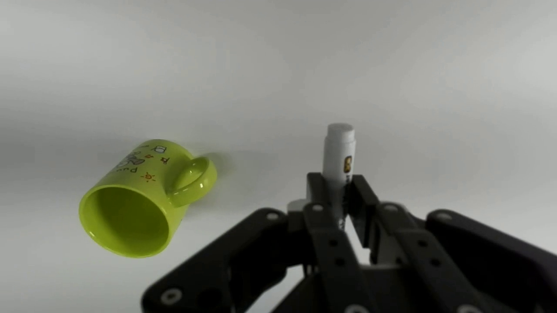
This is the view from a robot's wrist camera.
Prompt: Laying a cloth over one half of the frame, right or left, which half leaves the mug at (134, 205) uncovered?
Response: right

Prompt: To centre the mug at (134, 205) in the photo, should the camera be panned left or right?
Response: left

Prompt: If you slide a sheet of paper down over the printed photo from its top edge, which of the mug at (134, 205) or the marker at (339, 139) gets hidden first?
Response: the marker

